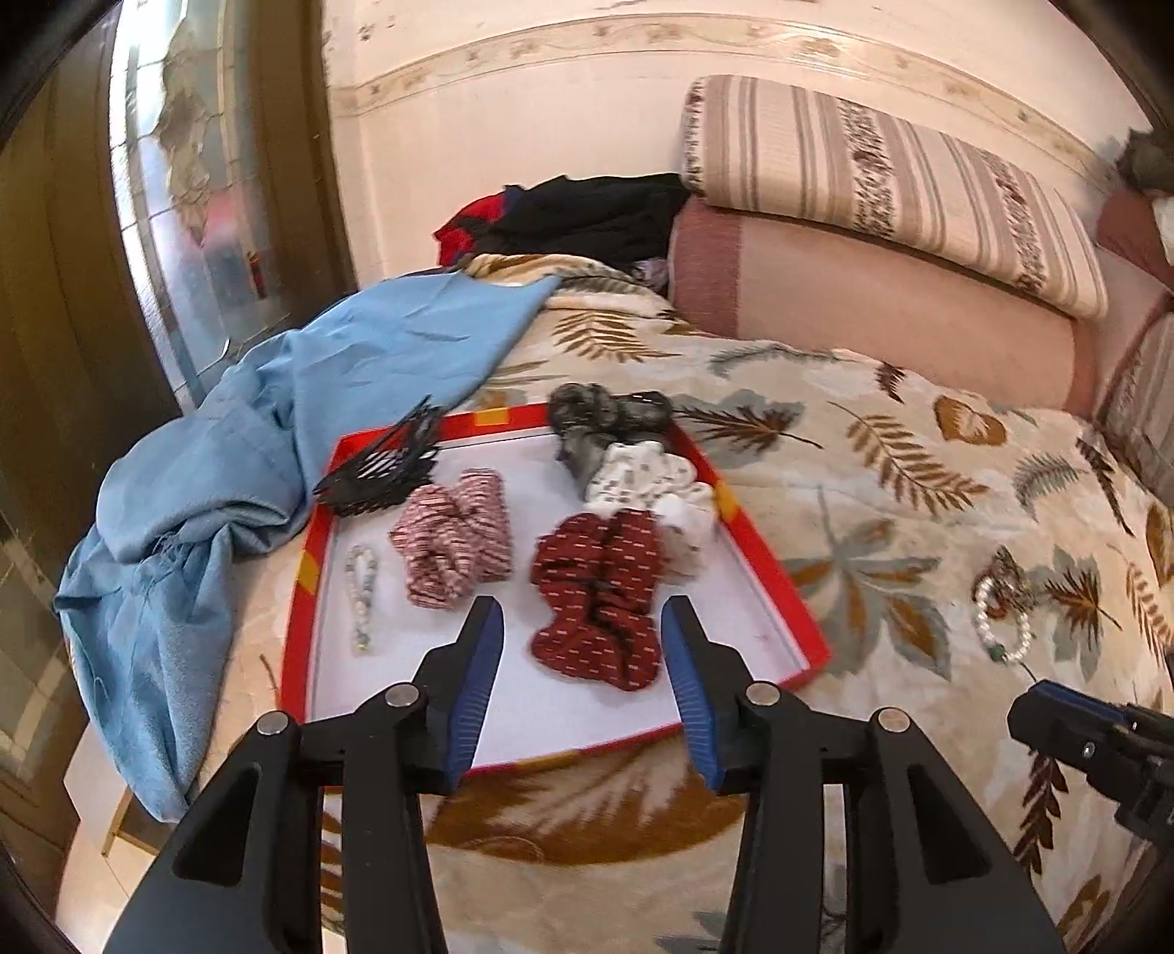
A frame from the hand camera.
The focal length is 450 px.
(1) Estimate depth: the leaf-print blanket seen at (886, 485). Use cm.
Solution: 31.8
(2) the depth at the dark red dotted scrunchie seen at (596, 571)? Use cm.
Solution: 21.3
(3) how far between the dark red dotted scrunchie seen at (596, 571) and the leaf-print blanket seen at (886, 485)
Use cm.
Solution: 27.3
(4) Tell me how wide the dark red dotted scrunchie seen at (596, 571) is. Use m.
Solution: 0.051
